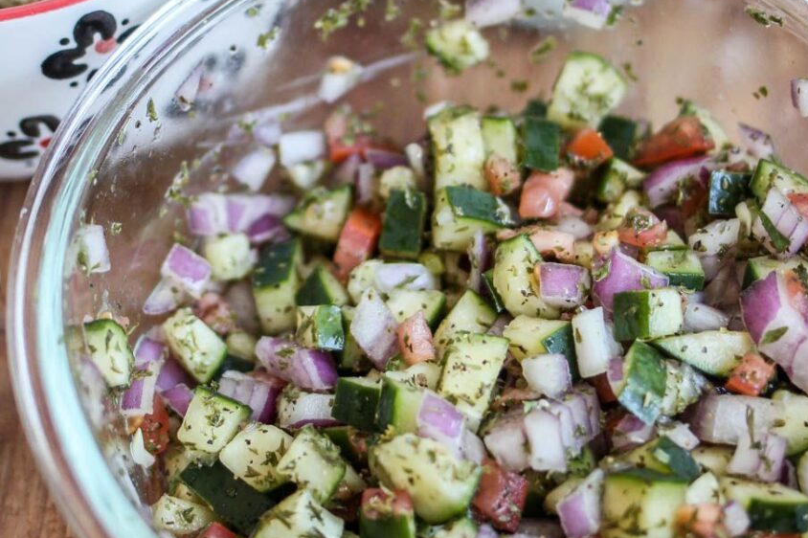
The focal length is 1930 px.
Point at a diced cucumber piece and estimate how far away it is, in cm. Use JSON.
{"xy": [427, 476], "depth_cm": 41.9}
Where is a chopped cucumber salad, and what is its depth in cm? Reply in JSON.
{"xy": [508, 382], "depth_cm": 45.2}
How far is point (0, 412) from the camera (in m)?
0.50
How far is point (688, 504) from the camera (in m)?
0.42
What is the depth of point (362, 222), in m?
0.50
